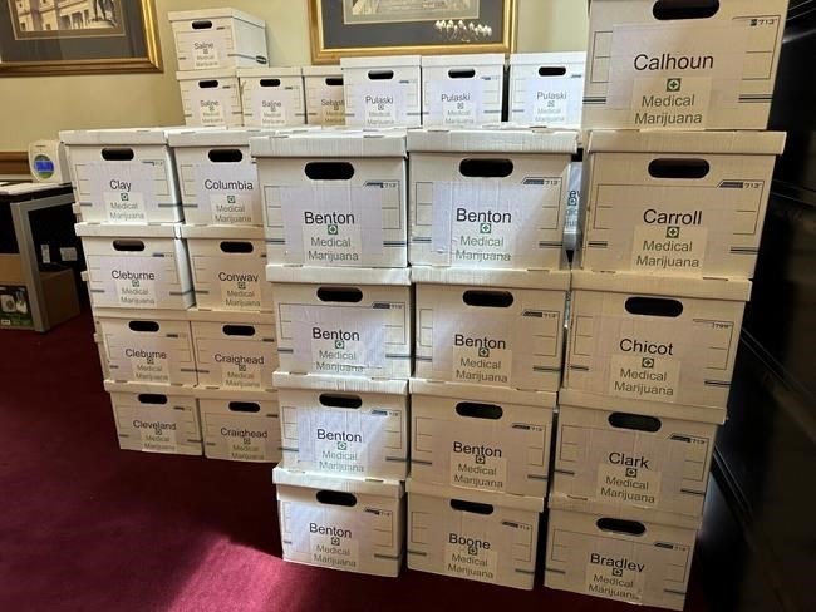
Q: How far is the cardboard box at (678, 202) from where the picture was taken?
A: It's 1.34 m away.
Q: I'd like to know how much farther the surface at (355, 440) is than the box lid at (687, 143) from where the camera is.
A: by 0.27 m
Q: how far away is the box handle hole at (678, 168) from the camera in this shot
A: Approximately 1.42 m.
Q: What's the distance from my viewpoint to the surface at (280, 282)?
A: Roughly 1.51 m.
